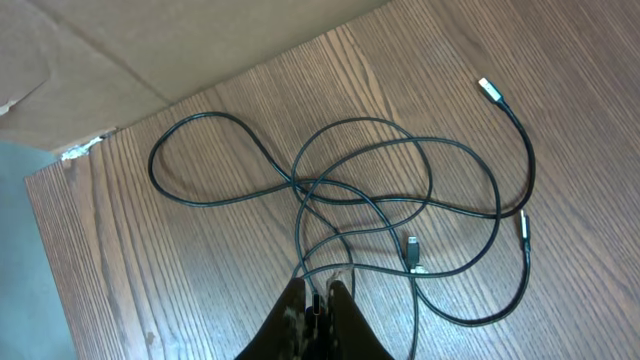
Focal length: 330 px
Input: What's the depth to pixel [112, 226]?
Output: 0.367 metres
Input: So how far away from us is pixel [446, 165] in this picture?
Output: 0.352 metres
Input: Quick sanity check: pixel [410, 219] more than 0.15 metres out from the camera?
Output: yes
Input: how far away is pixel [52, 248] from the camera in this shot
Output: 0.369 metres
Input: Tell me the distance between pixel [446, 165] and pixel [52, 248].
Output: 0.455 metres
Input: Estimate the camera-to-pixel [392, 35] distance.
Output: 0.378 metres
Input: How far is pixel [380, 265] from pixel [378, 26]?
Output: 0.273 metres
